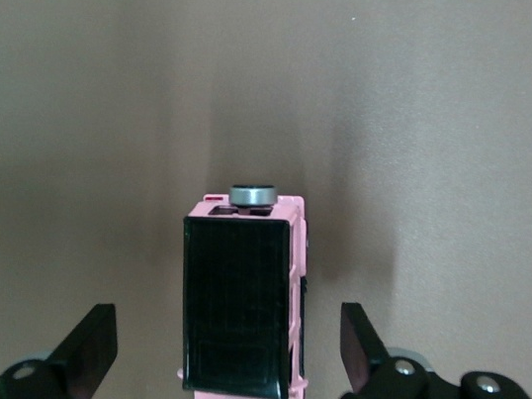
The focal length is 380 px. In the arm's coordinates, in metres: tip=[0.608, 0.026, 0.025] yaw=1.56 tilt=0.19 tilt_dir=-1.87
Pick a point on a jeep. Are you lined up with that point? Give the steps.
Jeep: pixel (243, 294)
Where the gripper would land: (229, 310)
Gap right in the image: about 0.011 m
Gap up in the image: about 0.015 m
Image right, in the arm's axes = (cos(yaw), sin(yaw)) = (cos(1.56), sin(1.56)) = (0.011, 1.000)
Image up, in the arm's axes = (-sin(yaw), cos(yaw)) = (-1.000, 0.011)
Move = gap right * image right + gap up * image up = 0.011 * (0.011, 1.000) + 0.015 * (-1.000, 0.011) = (-0.015, 0.011) m
New position = tip + move = (0.608, 0.026) + (-0.015, 0.011) = (0.593, 0.037) m
Distance to move = sqrt((-0.015)^2 + 0.011^2) = 0.019 m
Lined up (within 0.02 m)? 0.019 < 0.02, so yes
